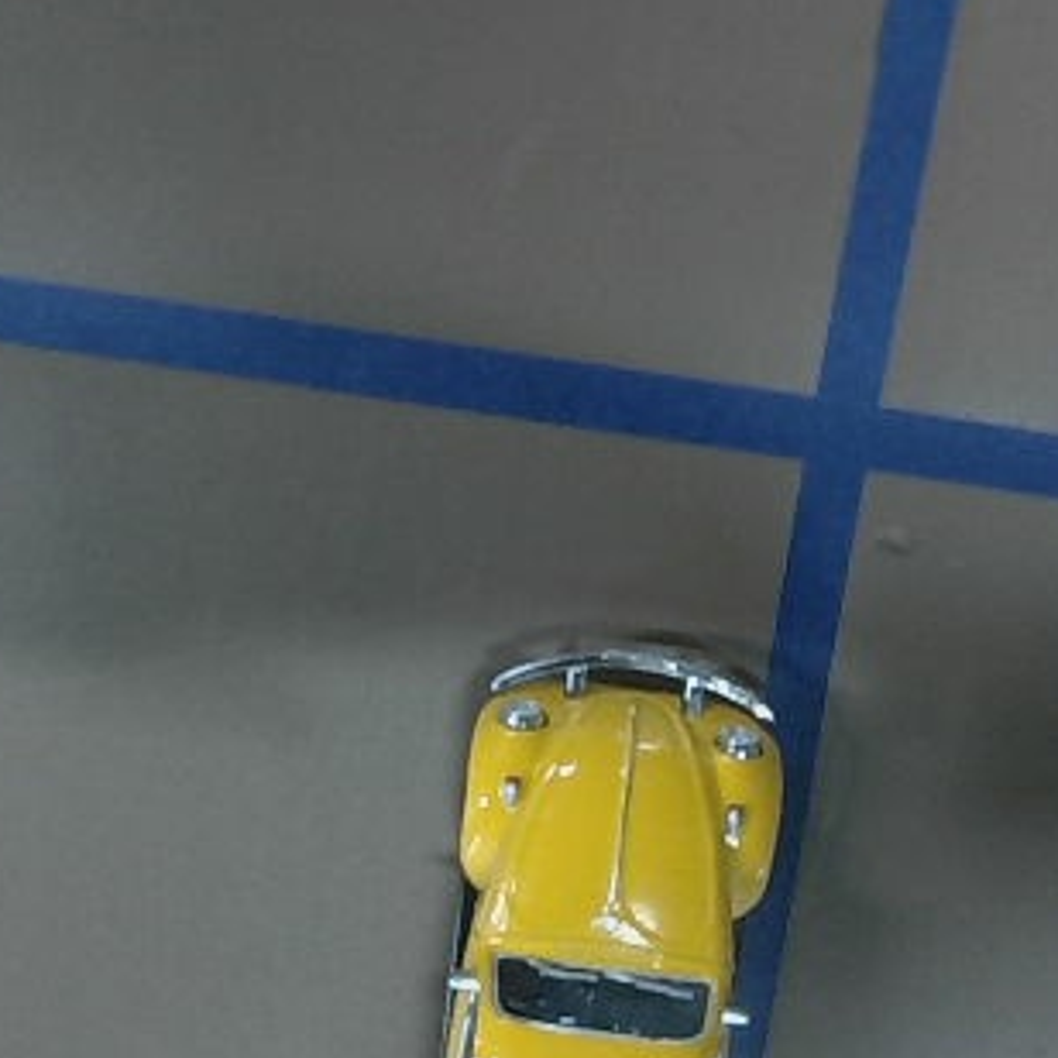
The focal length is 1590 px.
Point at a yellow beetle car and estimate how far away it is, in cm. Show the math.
Location: (626, 764)
Edge pixels: (449, 1005), (726, 1038)
Size in pixels = √((726 - 449)² + (1038 - 1005)²) = 279 px
Real size ≈ 4.1 cm
Depth = focal length × real size / size in pixels = 1590 × 4.1 / 279 = 23.4 cm
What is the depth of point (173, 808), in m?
0.256
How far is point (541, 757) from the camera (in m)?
0.234
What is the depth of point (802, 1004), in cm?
26.2
